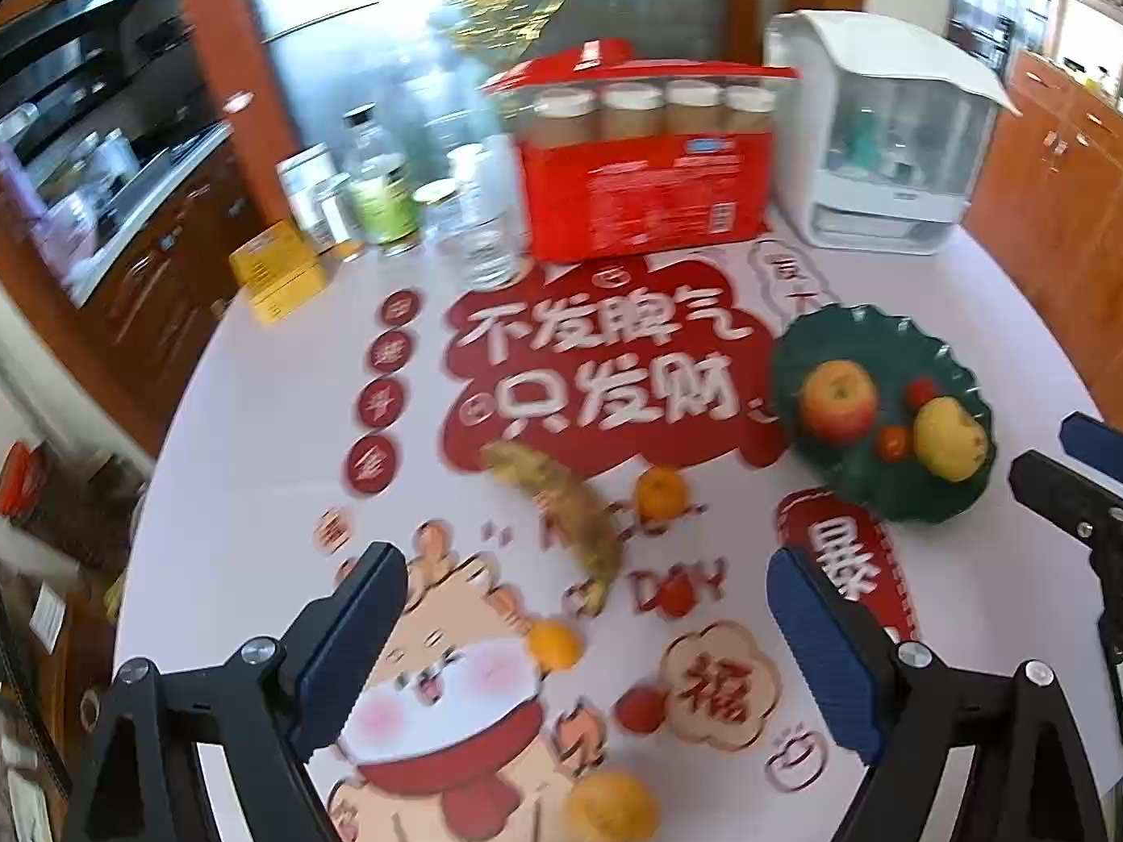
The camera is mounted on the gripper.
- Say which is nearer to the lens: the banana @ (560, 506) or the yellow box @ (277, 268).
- The banana.
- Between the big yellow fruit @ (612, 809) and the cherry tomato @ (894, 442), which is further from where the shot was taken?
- The cherry tomato.
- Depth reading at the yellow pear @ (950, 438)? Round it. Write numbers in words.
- Twelve inches.
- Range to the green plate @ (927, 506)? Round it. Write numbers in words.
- Thirteen inches.
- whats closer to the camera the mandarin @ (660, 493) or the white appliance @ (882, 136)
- The mandarin.
